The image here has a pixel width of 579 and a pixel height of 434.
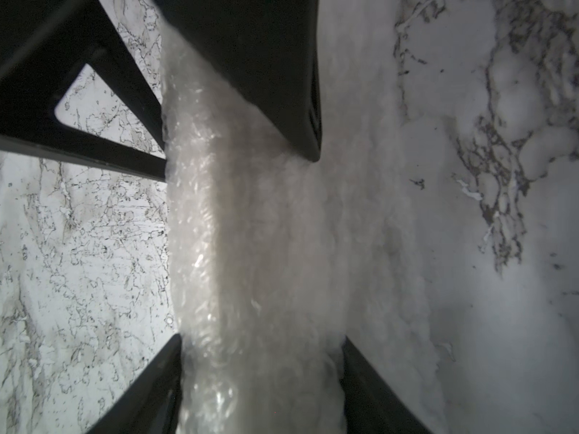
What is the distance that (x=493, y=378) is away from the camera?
0.129m

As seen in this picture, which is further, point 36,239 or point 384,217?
point 36,239

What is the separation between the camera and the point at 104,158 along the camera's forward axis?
0.283 feet

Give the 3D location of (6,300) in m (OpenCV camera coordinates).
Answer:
(-0.229, 0.063, 0.169)

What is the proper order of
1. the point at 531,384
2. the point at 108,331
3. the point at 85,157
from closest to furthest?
the point at 85,157 < the point at 531,384 < the point at 108,331

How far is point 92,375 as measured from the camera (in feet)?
0.517

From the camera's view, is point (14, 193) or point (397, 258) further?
point (14, 193)

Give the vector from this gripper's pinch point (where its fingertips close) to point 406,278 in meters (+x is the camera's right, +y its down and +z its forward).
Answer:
(0.070, -0.020, 0.036)

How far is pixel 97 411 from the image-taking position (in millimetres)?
156

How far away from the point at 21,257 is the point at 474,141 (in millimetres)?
314

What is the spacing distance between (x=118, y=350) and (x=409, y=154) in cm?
21.6

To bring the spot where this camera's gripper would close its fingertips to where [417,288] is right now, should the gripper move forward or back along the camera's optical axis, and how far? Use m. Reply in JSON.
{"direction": "forward", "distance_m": 0.036}

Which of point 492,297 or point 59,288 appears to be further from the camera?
point 59,288

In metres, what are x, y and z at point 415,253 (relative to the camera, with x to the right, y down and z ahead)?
(0.063, 0.017, 0.133)

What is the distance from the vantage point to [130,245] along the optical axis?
0.515 ft

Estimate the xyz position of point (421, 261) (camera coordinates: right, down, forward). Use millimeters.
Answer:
(66, 21, 134)

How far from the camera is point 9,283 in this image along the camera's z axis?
169 mm

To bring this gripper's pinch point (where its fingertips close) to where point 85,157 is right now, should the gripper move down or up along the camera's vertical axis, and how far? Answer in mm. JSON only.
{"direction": "up", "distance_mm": 69}

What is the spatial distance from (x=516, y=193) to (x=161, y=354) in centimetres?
16.7

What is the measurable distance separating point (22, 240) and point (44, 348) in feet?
0.266

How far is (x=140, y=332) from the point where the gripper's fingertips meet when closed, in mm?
110

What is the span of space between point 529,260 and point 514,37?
0.101 meters

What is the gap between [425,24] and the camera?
0.137 m

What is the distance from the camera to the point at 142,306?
155 millimetres

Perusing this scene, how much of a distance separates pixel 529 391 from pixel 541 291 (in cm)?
4.2

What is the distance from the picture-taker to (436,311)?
0.133 meters

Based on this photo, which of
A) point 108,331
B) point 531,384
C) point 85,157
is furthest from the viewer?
point 108,331
